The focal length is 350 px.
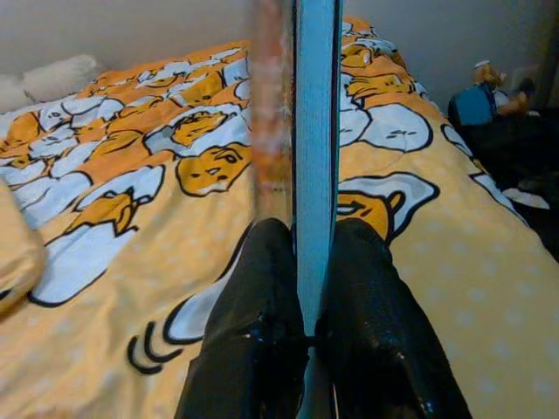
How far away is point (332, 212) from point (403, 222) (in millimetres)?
251

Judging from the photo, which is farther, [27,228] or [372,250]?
[27,228]

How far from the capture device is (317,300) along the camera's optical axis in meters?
0.076

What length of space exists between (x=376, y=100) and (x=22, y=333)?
19.95 inches

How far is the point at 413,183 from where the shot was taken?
347mm

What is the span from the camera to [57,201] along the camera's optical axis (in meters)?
0.526

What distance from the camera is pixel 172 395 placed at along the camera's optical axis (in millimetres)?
239

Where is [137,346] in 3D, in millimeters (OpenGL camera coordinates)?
(-107, -105, -270)

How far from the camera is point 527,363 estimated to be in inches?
8.29

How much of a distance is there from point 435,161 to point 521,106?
2.849 feet

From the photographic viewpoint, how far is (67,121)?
0.877 meters

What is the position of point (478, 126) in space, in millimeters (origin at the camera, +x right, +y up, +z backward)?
(591, 242, -1044)

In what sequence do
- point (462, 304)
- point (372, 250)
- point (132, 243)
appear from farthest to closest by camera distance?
point (132, 243)
point (462, 304)
point (372, 250)

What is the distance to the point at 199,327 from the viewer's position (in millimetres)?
272

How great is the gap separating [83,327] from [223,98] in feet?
1.826

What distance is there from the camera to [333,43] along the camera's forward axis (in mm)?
72

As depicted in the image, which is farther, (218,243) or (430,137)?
(430,137)

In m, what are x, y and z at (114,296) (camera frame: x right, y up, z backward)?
(-0.143, -0.078, -0.312)

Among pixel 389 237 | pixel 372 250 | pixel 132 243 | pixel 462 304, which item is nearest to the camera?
pixel 372 250

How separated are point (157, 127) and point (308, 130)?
65.6 centimetres

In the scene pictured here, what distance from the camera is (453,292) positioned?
0.251 metres

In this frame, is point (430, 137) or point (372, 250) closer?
point (372, 250)

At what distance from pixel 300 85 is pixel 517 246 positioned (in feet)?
0.928
